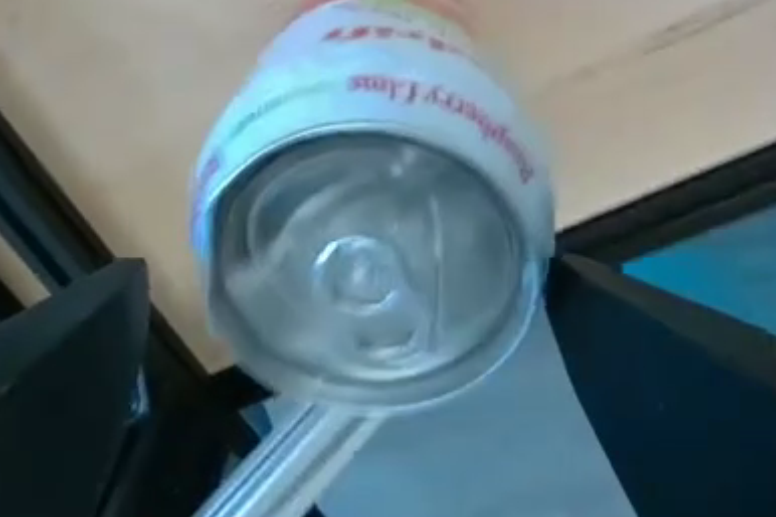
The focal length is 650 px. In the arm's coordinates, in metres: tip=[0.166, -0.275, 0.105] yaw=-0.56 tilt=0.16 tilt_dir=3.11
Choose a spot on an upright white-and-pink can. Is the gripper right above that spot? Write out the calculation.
Upright white-and-pink can: at (372, 210)
Going straight down, the gripper lands at: (354, 288)
Error right in the picture ≈ 0.002 m
Error up in the picture ≈ 0.015 m
Picture right, in the arm's axes = (cos(yaw), sin(yaw)) = (cos(-0.56), sin(-0.56)) = (0.847, -0.531)
Picture up, in the arm's axes = (-sin(yaw), cos(yaw)) = (0.531, 0.847)
Move = error right * picture right + error up * picture up = 0.002 * (0.847, -0.531) + 0.015 * (0.531, 0.847) = (0.010, 0.012) m
New position = tip + move = (0.166, -0.275) + (0.010, 0.012) = (0.176, -0.263) m
Length of the move = sqrt(0.010^2 + 0.012^2) = 0.016 m
Lined up (within 0.02 m)? 0.016 < 0.02, so yes
